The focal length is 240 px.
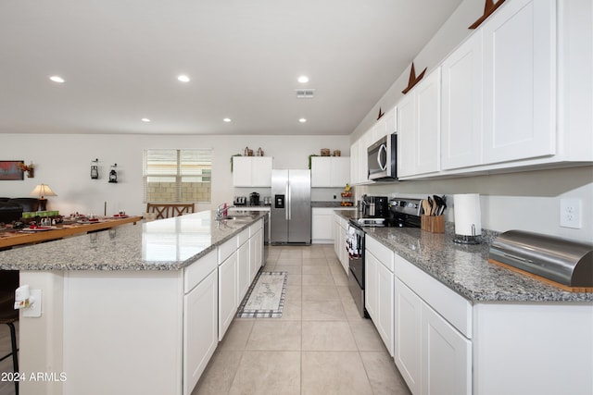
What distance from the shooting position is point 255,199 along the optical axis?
573 cm

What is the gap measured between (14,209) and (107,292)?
12.9 ft

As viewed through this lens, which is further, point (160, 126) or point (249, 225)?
point (160, 126)

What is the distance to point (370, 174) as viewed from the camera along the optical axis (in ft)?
10.1

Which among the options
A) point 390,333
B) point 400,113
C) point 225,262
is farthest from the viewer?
point 400,113

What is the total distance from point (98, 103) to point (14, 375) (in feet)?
13.7

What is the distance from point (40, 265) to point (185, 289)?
65cm

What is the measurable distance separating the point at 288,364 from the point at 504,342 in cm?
133

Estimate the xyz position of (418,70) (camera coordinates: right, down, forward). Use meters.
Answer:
(1.32, -1.37, 2.62)

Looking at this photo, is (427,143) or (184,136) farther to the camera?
(184,136)

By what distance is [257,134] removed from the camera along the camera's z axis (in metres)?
6.10

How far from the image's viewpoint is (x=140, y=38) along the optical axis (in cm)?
236

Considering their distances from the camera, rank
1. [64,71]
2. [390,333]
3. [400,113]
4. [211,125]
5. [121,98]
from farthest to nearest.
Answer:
1. [211,125]
2. [121,98]
3. [64,71]
4. [400,113]
5. [390,333]

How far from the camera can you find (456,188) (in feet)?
6.36

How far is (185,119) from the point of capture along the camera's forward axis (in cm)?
493

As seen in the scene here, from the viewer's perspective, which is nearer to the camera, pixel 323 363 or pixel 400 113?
pixel 323 363

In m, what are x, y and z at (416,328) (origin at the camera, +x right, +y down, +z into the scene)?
(0.61, 0.67, 1.23)

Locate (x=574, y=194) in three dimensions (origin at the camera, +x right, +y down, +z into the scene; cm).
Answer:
(125, -1, 109)

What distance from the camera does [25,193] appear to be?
19.8 feet

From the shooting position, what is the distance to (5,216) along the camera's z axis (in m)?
3.37

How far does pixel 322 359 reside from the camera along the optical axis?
5.71ft

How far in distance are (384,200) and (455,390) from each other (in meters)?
2.33

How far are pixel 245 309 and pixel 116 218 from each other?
3437mm
